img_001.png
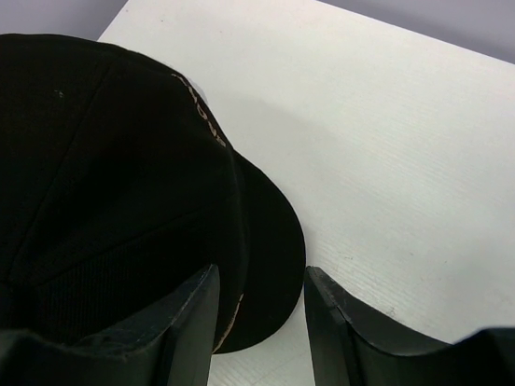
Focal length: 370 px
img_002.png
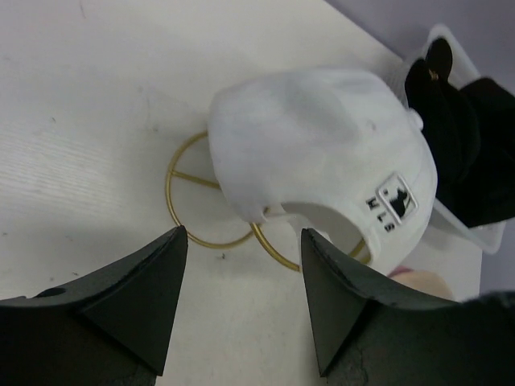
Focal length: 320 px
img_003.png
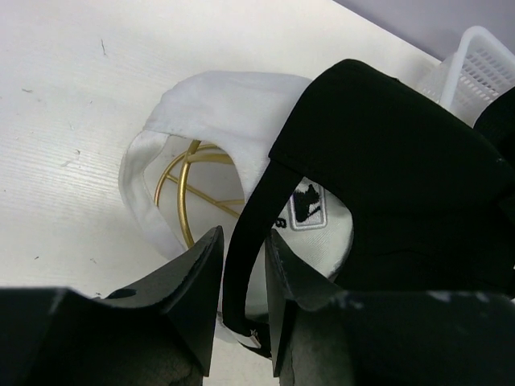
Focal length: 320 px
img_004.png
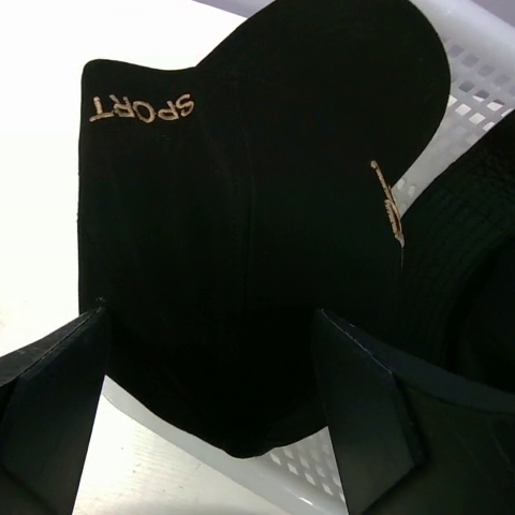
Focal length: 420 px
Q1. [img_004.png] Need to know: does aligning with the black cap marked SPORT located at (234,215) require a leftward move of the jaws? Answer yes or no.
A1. No.

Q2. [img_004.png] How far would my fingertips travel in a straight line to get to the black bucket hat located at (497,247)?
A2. 18.4cm.

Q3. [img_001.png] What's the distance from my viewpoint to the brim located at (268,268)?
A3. 28.8cm.

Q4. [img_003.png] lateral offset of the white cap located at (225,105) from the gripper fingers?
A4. 1.2cm to the left.

